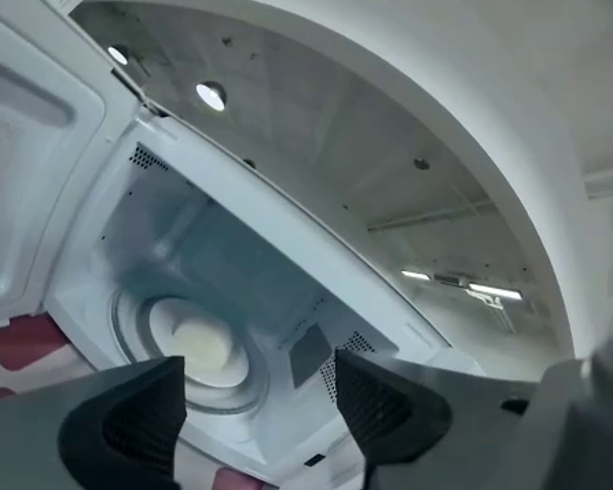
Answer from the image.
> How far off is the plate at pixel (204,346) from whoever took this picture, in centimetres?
21.2
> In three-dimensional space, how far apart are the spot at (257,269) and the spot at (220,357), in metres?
0.195
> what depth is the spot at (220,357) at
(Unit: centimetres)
21.8
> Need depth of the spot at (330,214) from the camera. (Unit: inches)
224.3
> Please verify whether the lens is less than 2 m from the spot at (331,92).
no
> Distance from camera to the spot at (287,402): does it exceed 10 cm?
yes
